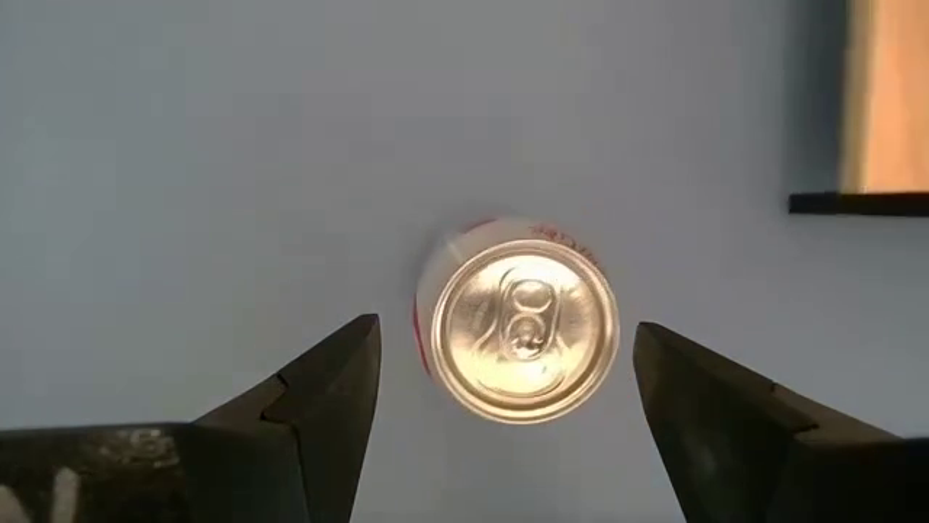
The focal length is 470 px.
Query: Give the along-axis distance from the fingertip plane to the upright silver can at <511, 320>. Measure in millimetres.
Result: 22 mm more.
